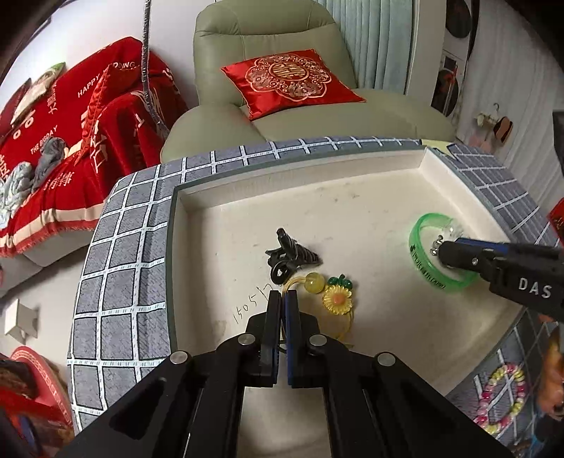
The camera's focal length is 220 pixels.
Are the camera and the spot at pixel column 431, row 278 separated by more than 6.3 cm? yep
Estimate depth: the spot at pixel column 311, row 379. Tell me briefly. Around 6.5 cm.
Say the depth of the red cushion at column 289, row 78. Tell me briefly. Approximately 58.8 cm.
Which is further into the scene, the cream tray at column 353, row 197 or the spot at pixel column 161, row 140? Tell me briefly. The spot at pixel column 161, row 140 is farther.
